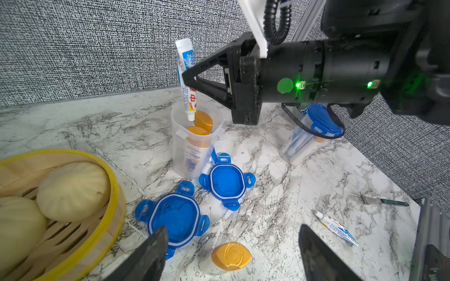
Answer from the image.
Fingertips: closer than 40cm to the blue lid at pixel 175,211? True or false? True.
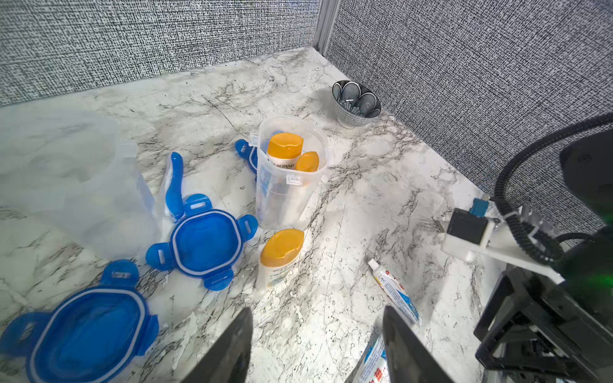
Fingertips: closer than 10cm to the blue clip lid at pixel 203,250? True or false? False.
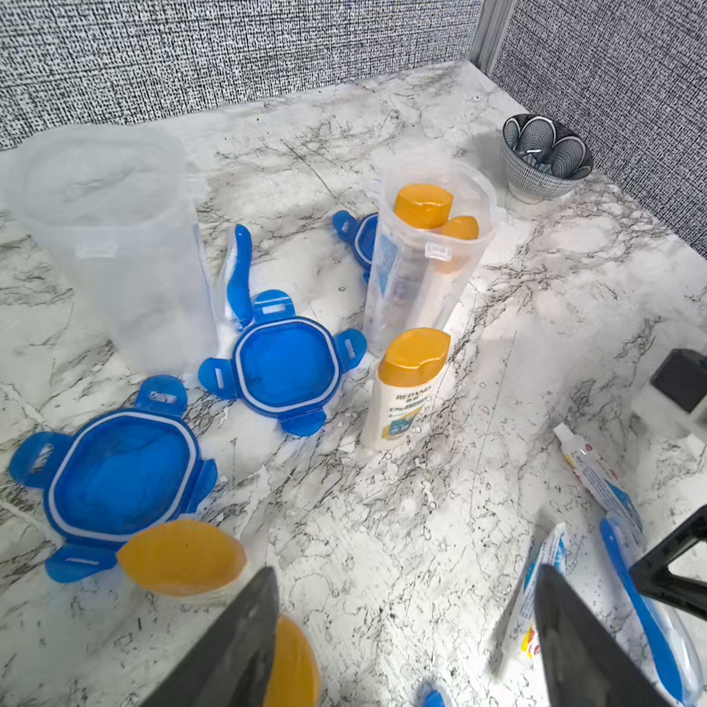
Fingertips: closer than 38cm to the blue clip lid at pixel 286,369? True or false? True.
